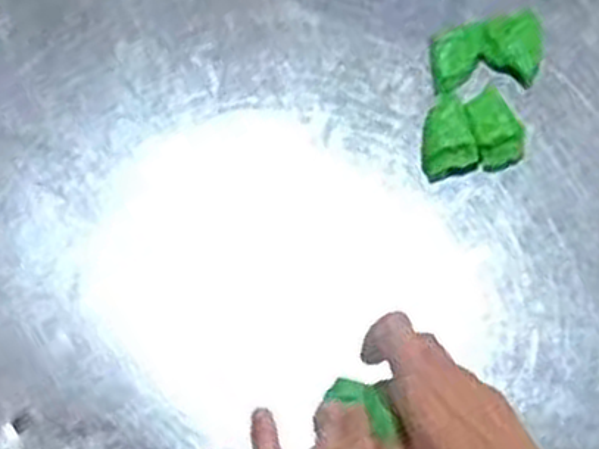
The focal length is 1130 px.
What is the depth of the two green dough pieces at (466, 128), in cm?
74.7
